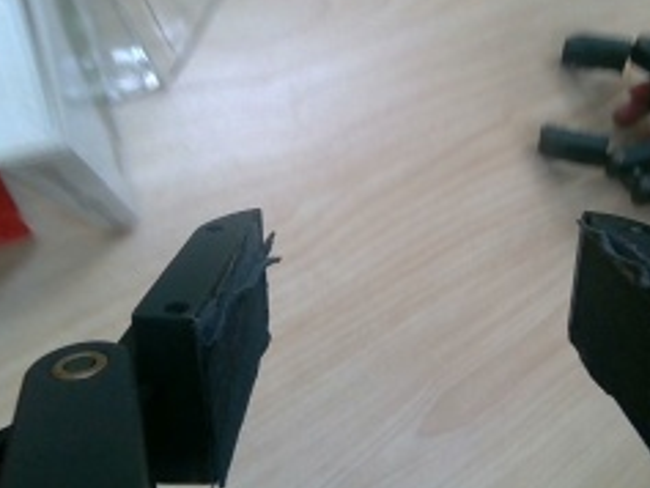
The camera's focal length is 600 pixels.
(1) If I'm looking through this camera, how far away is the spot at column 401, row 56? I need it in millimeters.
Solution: about 335 millimeters
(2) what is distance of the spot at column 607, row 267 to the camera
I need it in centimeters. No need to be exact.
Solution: about 9 centimeters
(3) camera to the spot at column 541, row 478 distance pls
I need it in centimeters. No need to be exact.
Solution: about 33 centimeters
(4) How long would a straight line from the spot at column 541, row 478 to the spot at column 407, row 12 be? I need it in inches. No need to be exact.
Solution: about 11 inches
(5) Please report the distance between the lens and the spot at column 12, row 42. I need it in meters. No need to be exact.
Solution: about 0.12 meters
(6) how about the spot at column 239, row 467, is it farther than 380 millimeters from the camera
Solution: no
